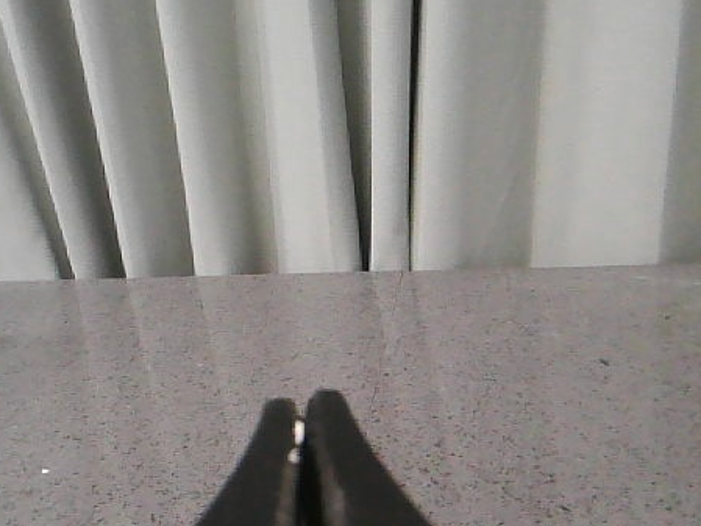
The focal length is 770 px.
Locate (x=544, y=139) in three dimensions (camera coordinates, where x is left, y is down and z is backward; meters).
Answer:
(-0.184, -0.118, -0.748)

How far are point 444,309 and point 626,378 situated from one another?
0.177 m

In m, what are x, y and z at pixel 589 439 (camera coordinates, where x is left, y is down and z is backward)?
(-0.151, 0.111, -0.505)

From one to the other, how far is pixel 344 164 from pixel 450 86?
0.435 feet

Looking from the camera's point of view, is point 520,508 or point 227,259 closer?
point 520,508

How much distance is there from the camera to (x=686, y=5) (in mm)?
651

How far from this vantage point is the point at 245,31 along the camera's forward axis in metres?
0.739

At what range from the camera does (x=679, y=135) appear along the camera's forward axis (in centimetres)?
70.2

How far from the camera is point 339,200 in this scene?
78.2 centimetres

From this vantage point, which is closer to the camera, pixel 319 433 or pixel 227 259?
pixel 319 433

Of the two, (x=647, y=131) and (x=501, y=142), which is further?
(x=501, y=142)

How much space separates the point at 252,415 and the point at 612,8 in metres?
0.457

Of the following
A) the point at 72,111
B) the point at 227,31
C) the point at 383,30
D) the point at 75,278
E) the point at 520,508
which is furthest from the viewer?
the point at 75,278

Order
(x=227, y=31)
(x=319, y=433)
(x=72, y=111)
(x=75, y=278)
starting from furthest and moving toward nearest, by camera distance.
1. (x=75, y=278)
2. (x=72, y=111)
3. (x=227, y=31)
4. (x=319, y=433)

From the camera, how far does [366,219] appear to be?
80.3 cm

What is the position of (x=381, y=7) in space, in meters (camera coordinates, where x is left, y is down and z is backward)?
(-0.028, -0.229, -0.687)

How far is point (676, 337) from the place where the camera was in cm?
61.6

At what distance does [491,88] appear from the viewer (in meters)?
0.722

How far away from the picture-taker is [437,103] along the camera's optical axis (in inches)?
28.22

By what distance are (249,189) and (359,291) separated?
16.9 cm

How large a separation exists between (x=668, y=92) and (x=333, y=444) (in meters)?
0.670

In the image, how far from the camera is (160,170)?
32.29 inches

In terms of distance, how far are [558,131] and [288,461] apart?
695 millimetres
